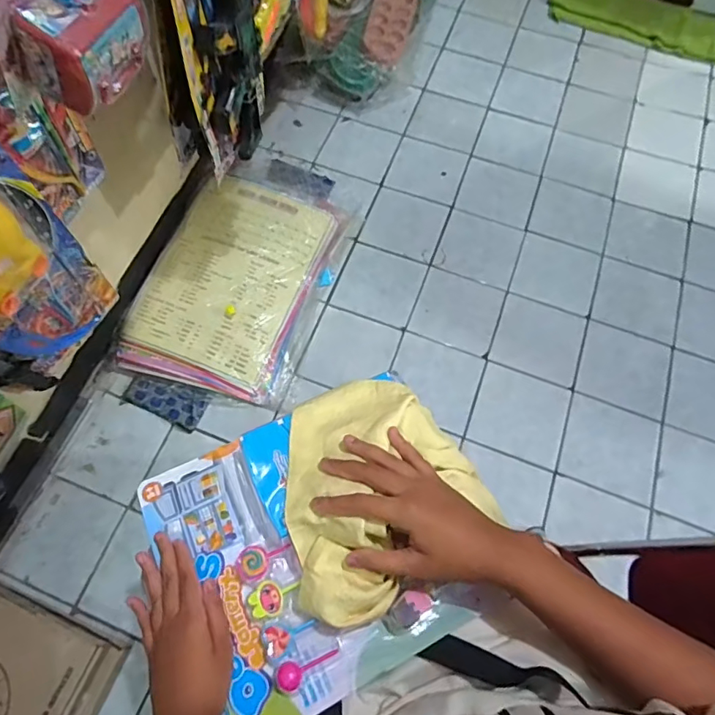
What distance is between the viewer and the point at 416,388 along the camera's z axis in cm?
109.9

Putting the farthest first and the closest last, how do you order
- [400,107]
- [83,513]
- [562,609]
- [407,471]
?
1. [400,107]
2. [83,513]
3. [407,471]
4. [562,609]

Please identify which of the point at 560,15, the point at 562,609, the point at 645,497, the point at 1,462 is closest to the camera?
the point at 562,609

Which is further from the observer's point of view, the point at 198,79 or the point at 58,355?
the point at 58,355

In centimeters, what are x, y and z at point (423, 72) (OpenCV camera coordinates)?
(18.4, -82.8, 147.3)

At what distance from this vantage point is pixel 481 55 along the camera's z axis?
61.45 inches

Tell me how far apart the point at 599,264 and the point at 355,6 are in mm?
970

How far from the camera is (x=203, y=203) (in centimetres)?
120.2

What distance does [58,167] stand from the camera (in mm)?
729

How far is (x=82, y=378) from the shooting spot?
3.420ft

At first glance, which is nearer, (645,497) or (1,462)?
(1,462)

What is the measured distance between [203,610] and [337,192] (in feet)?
3.67

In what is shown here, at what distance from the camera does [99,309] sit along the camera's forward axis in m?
0.86

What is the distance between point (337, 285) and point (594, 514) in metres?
0.75

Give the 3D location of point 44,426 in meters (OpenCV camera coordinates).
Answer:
(-0.654, 0.144, 0.977)

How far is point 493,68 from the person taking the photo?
154.2 centimetres

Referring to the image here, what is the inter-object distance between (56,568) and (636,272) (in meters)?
1.47

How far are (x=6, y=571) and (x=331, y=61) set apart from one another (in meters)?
1.43

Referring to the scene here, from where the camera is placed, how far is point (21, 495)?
0.94 metres

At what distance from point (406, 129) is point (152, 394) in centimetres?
100.3

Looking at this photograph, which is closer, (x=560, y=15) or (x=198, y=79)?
(x=198, y=79)

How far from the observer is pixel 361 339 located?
1125mm

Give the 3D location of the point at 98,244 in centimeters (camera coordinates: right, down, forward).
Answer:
(-51.4, -22.2, 94.1)
